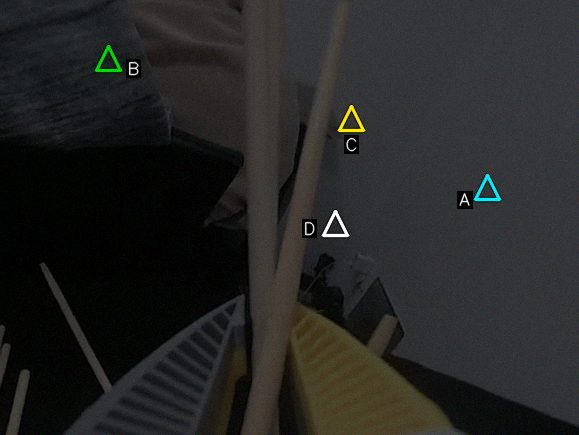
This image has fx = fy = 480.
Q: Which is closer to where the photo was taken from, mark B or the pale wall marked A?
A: Mark B.
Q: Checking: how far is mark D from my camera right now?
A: 1.445 m.
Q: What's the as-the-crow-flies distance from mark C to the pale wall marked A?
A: 0.441 m.
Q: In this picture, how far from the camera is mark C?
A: 1.326 m.
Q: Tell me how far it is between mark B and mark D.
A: 1.154 m.
